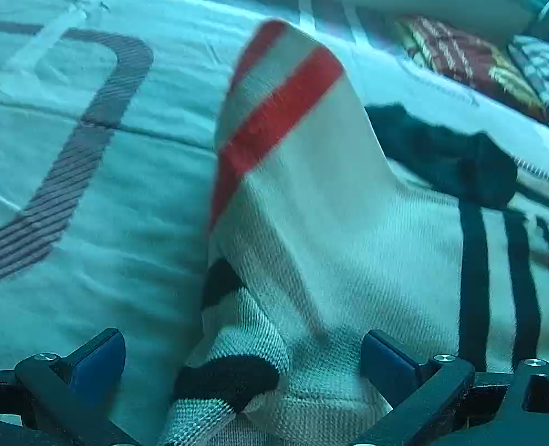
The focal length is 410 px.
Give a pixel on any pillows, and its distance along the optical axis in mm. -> (493, 74), 1229 mm
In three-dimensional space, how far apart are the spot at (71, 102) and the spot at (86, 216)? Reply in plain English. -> Roughly 101 mm in a straight line.
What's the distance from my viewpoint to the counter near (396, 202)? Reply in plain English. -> The camera can't see the counter from here.
